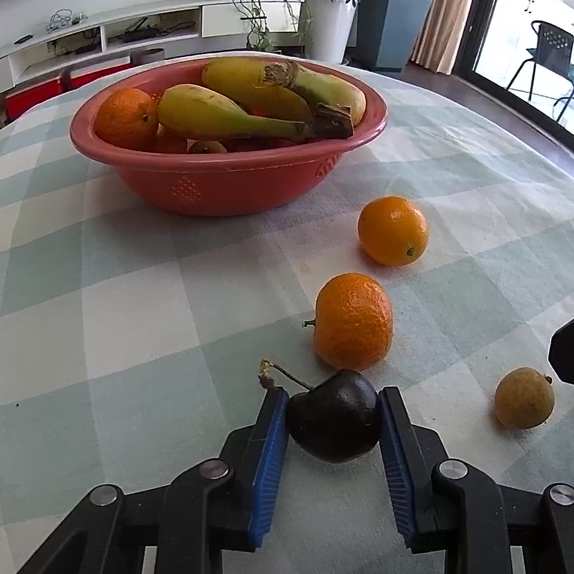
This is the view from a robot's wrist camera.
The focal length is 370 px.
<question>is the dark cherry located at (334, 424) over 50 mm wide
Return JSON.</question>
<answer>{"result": false}</answer>
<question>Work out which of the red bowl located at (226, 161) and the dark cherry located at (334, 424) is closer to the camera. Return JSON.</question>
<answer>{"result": "dark cherry"}</answer>
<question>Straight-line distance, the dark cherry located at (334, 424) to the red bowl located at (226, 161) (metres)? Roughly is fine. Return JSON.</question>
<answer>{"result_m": 0.11}</answer>
